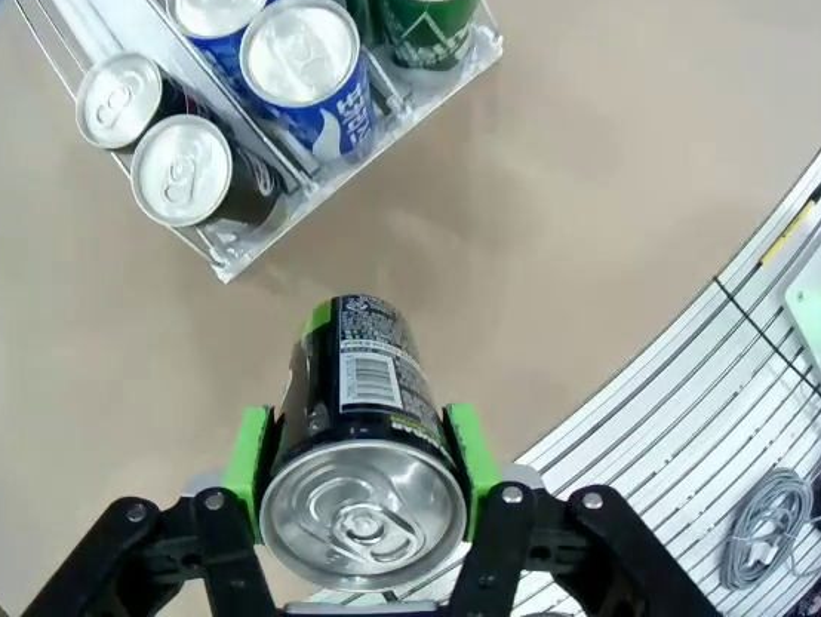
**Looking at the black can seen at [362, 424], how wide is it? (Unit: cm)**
4.7 cm

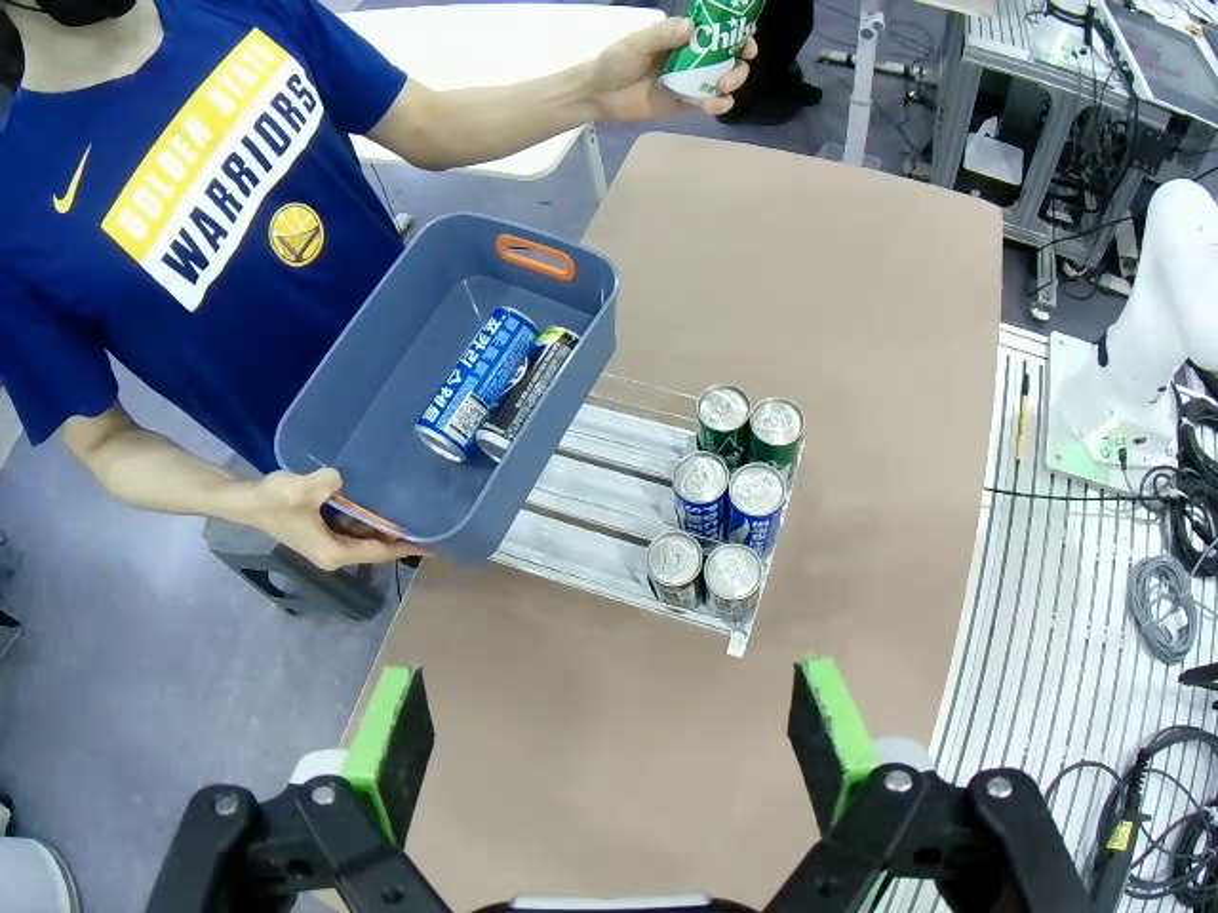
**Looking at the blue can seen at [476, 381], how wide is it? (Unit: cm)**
4.6 cm

